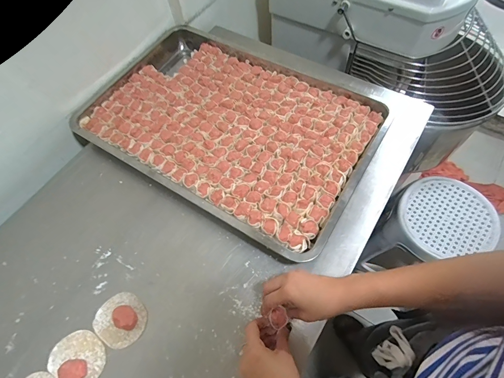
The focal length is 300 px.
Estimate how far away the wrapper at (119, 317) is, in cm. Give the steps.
Edge pixels: (140, 301), (101, 340)
Physical span ≈ 8.9 cm
Apparent span = √((140 − 101)² + (340 − 301)²) = 55 px
Depth = focal length × physical span / apparent span = 300 × 8.9 / 55 = 48.5 cm
